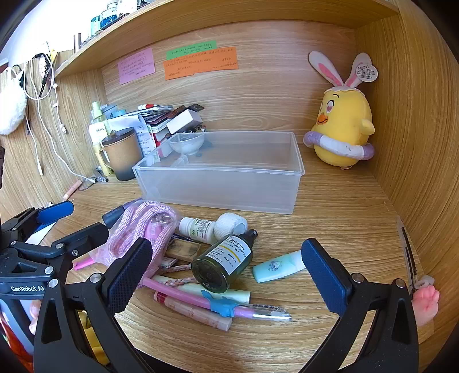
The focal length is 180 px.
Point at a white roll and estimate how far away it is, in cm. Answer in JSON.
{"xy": [230, 223], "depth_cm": 19.9}
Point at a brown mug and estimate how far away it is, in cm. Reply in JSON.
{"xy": [122, 147], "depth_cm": 34.4}
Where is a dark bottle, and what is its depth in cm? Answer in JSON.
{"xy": [217, 267], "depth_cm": 14.0}
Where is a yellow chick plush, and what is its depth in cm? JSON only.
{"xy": [338, 137], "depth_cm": 26.9}
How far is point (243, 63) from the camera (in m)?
0.359
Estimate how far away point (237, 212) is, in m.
0.265
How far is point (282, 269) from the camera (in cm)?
16.7
